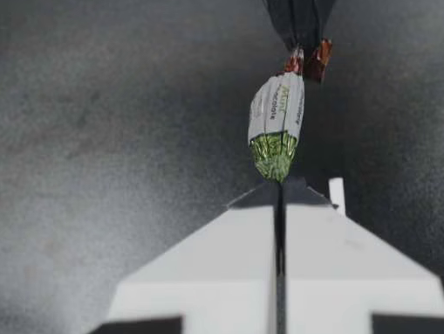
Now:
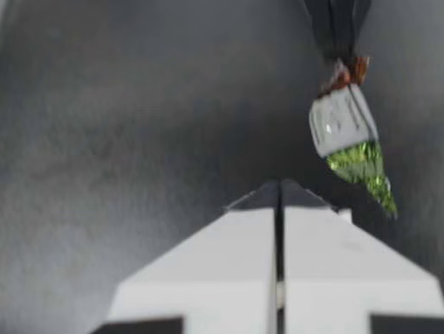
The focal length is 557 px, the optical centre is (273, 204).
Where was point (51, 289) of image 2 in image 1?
[32, 268]
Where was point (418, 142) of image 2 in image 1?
[412, 100]
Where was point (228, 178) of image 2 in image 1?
[212, 145]
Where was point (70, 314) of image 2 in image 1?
[53, 293]
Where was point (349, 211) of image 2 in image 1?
[340, 181]
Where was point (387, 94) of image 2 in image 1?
[380, 49]
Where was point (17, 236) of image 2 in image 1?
out of view
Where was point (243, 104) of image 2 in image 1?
[226, 63]
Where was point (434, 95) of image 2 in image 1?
[430, 48]
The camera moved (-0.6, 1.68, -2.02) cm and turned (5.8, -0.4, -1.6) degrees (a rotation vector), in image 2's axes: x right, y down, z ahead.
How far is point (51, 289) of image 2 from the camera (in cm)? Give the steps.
In image 1: (32, 268)
Lens distortion: small
With the camera's turn undone = (32, 268) rotated by (-5.8, 0.4, 1.6) degrees = (30, 319)
Parallax in y = 319 - 289 = 30 px
Pixels from centre = 319 - 204 = 115 px
Depth = (focal length · move down - pixels from centre · move ahead) / parallax = (557 · 1.68 - 115 · (-2.02)) / 30 = (935.76 - (-232.3)) / 30 = 1168.06 / 30 = 38.9 cm
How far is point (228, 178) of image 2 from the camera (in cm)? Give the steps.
In image 1: (212, 145)
Lens distortion: small
With the camera's turn undone = (212, 145) rotated by (-5.8, 0.4, 1.6) degrees = (217, 200)
Parallax in y = 200 - 178 = 22 px
Pixels from centre = 200 - 204 = -4 px
Depth = (focal length · move down - pixels from centre · move ahead) / parallax = (557 · 1.68 - (-4) · (-2.02)) / 22 = (935.76 - 8.08) / 22 = 927.68 / 22 = 42.2 cm
